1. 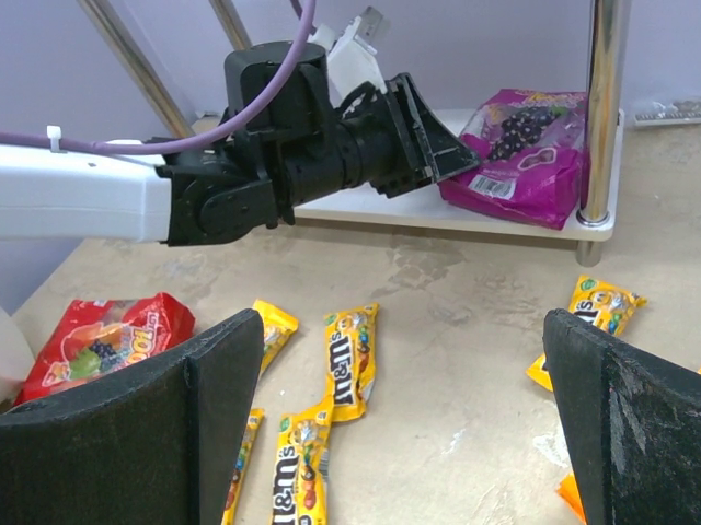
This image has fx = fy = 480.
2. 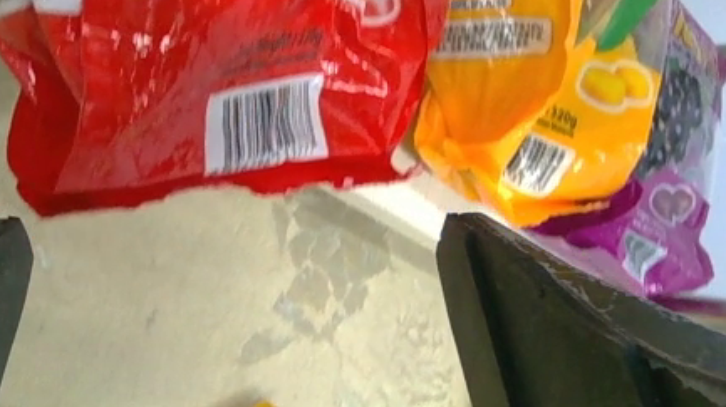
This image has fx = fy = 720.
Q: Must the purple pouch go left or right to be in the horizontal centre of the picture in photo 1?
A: Left.
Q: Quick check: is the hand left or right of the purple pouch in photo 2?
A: Left.
